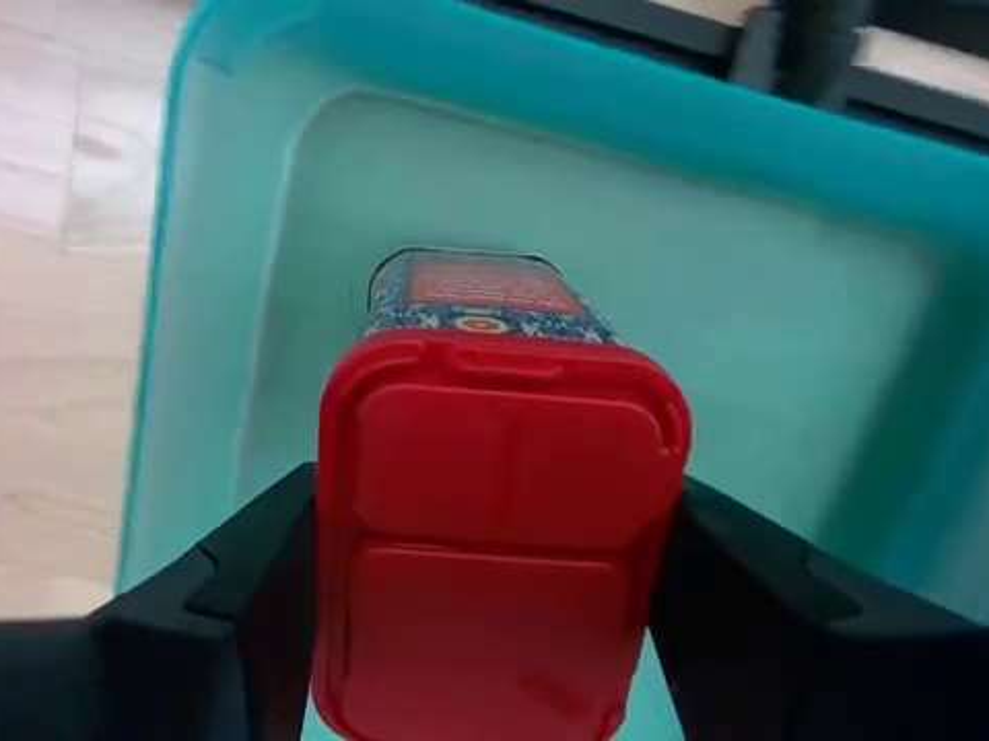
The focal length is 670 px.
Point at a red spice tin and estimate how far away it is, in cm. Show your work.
Position in the image: (507, 431)
Endpoints: (319, 490), (675, 505)
Size in the image = sqrt((675 - 319)^2 + (505 - 490)^2) = 356 px
Actual size ≈ 4.7 cm
Depth = focal length * actual size / size in the image = 670 * 4.7 / 356 = 8.8 cm
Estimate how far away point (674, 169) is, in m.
0.16
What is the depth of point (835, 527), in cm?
19.5
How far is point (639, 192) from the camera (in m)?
0.17
